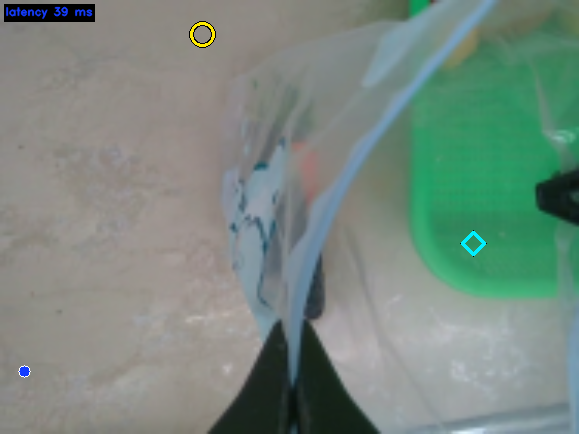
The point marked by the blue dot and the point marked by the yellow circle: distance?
about 42.1 centimeters

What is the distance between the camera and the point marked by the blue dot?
about 38.7 centimeters

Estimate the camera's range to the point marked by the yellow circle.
about 37.5 centimeters

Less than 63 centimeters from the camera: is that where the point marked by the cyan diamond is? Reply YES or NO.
YES

